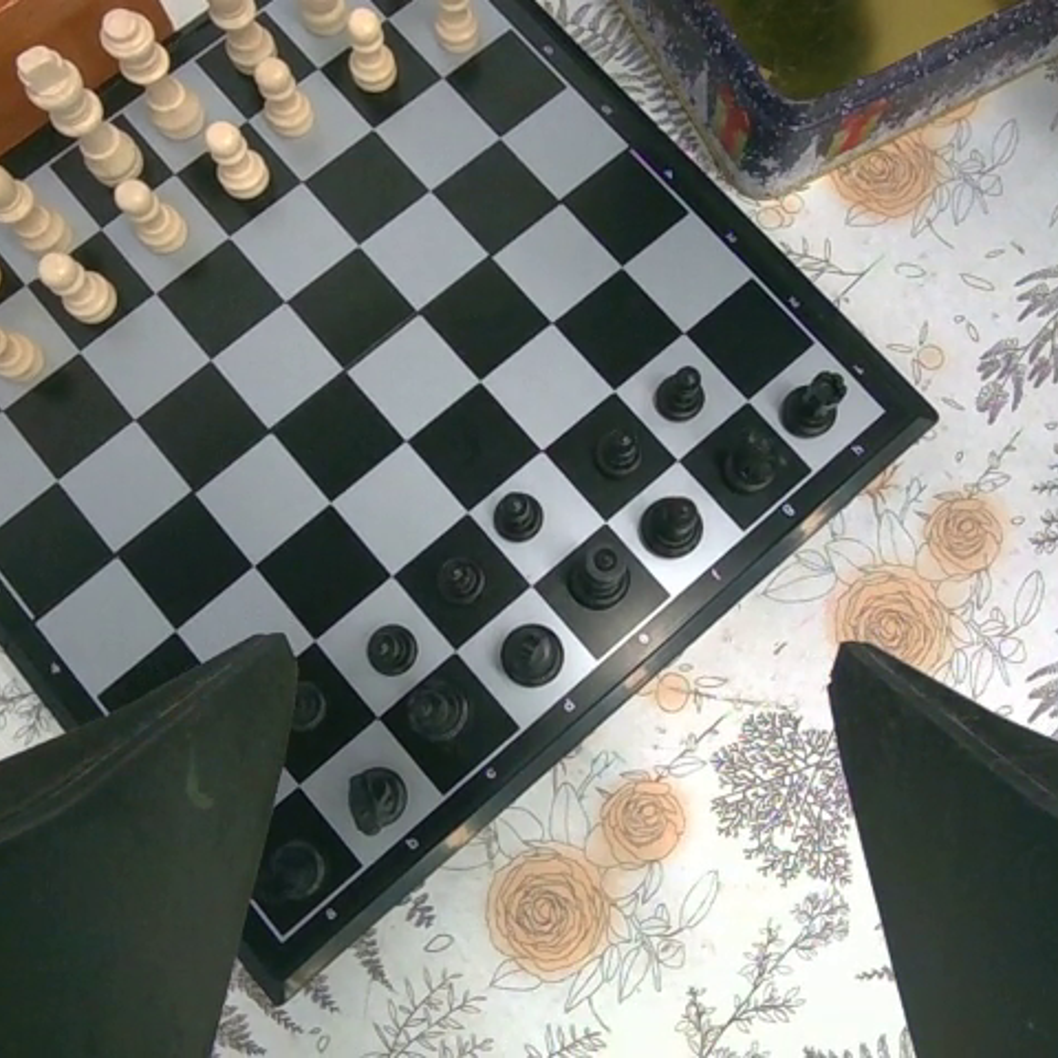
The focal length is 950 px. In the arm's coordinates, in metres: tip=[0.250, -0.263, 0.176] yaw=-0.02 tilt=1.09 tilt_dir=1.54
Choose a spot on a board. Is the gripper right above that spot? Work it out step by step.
Board: pixel (371, 364)
Where the gripper would land: (560, 701)
Error right in the image: about -0.064 m
Error up in the image: about 0.110 m
Image right, in the arm's axes = (cos(yaw), sin(yaw)) = (cos(-0.02), sin(-0.02)) = (1.000, -0.020)
Image up, in the arm's axes = (-sin(yaw), cos(yaw)) = (0.020, 1.000)
Move = error right * image right + error up * image up = -0.064 * (1.000, -0.020) + 0.110 * (0.020, 1.000) = (-0.062, 0.111) m
Goal = tip + move = (0.250, -0.263) + (-0.062, 0.111) = (0.188, -0.152) m
Distance to move = sqrt((-0.062)^2 + 0.111^2) = 0.127 m
Lined up (within 0.02 m)? 0.127 >= 0.02, so no
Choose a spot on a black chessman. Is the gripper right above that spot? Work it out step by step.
Black chessman: pixel (812, 402)
Where the gripper would land: (560, 701)
Error right in the image: about 0.077 m
Error up in the image: about 0.093 m
Image right, in the arm's axes = (cos(yaw), sin(yaw)) = (cos(-0.02), sin(-0.02)) = (1.000, -0.020)
Image up, in the arm's axes = (-sin(yaw), cos(yaw)) = (0.020, 1.000)
Move = error right * image right + error up * image up = 0.077 * (1.000, -0.020) + 0.093 * (0.020, 1.000) = (0.079, 0.091) m
Goal = tip + move = (0.250, -0.263) + (0.079, 0.091) = (0.329, -0.172) m
Distance to move = sqrt(0.079^2 + 0.091^2) = 0.121 m
Lined up (within 0.02 m)? 0.121 >= 0.02, so no
